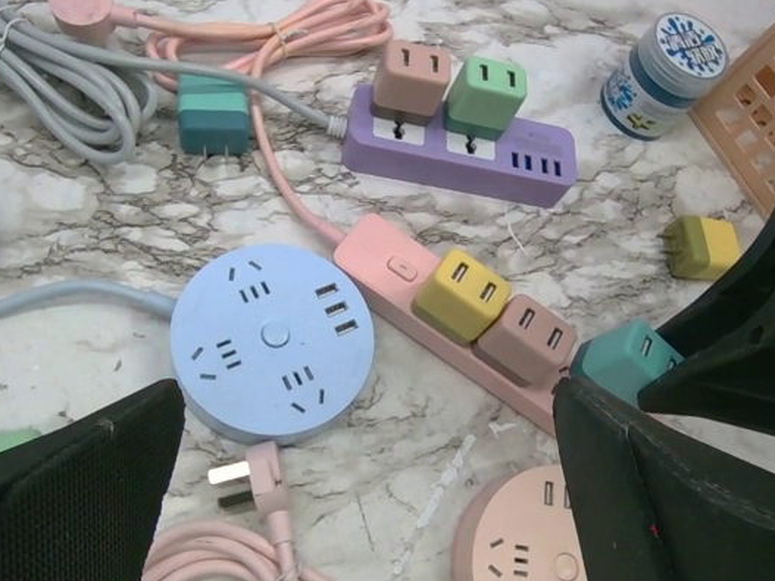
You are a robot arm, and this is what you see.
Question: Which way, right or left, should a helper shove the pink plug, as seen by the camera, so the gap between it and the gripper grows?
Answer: Left.

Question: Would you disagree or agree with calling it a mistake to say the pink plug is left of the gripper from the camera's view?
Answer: Disagree.

